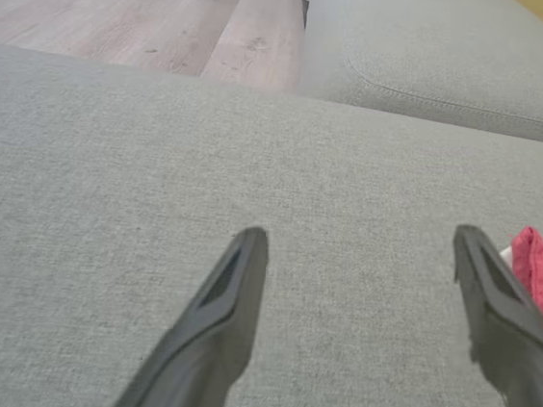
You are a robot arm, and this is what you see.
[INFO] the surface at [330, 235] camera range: 25 centimeters
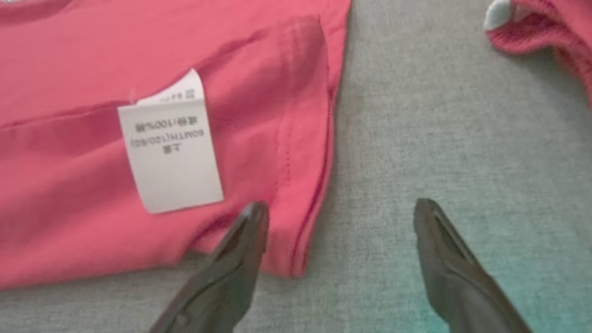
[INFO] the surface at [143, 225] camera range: 13 centimeters
